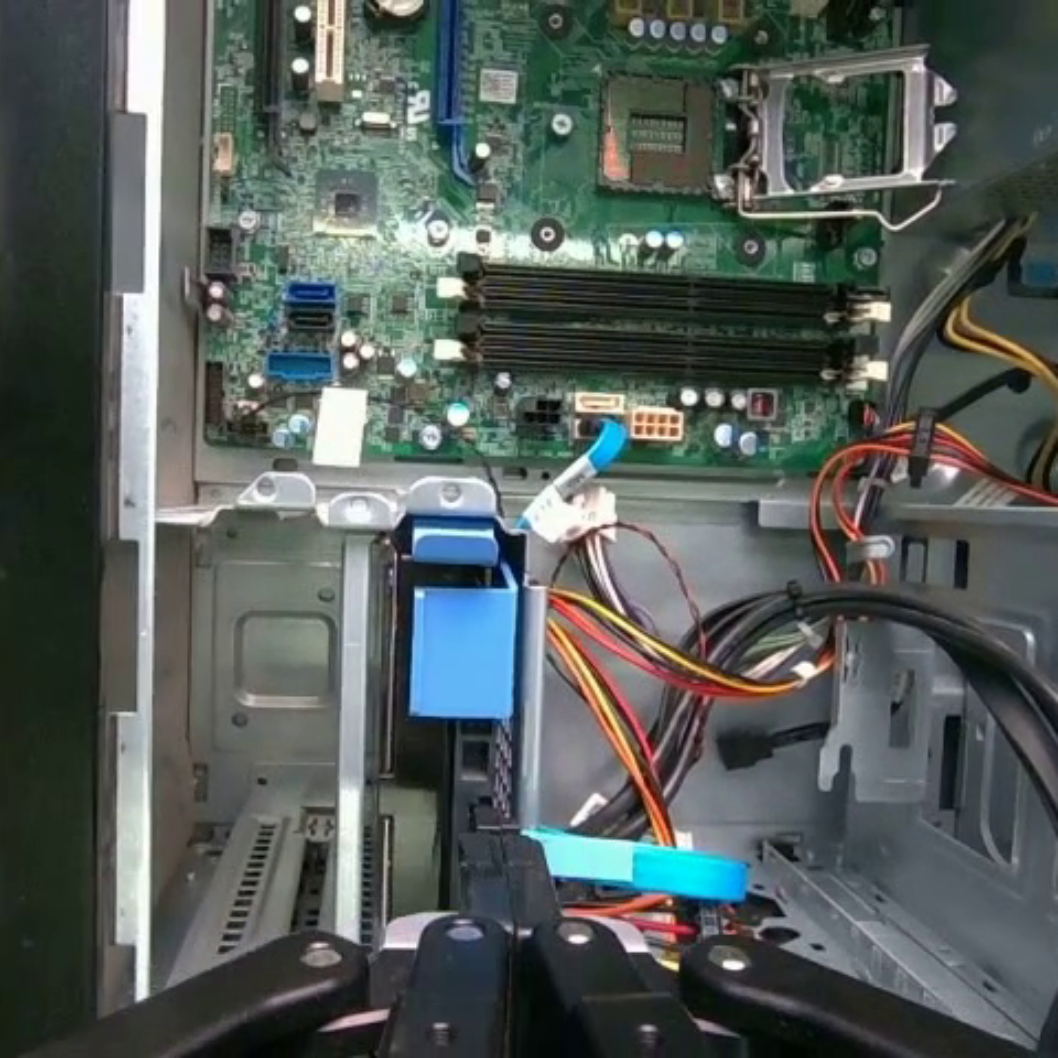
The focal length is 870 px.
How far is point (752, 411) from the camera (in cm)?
31.3
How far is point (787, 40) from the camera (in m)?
0.312
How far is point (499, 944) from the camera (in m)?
0.112
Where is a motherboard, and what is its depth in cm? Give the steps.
Location: (472, 221)
Edges: (205, 221), (879, 237)
Size in the image = sqrt((879 - 205)**2 + (237 - 221)**2) = 674 px
Actual size ~ 24.3 cm
Distance = focal length * actual size / size in the image = 870 * 24.3 / 674 = 31.4 cm
